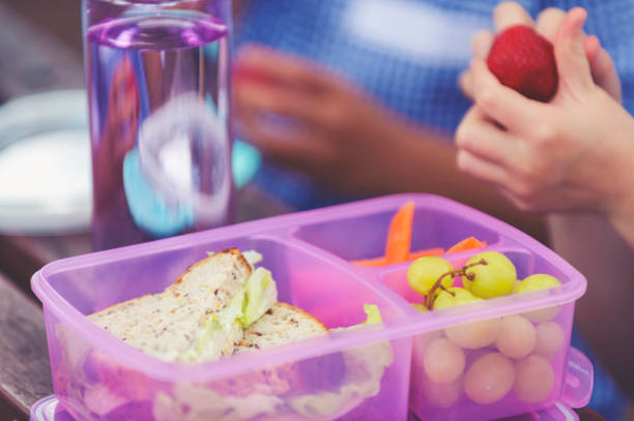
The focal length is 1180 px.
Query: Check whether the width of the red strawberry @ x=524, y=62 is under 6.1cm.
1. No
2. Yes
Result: 2
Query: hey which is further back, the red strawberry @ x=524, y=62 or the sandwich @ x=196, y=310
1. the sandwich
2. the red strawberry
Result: 2
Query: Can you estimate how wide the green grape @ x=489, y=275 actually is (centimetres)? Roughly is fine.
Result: 2cm
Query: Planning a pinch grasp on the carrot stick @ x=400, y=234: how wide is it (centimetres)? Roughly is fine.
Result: 1cm
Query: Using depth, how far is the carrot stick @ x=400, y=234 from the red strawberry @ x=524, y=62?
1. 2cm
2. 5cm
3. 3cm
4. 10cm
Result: 4
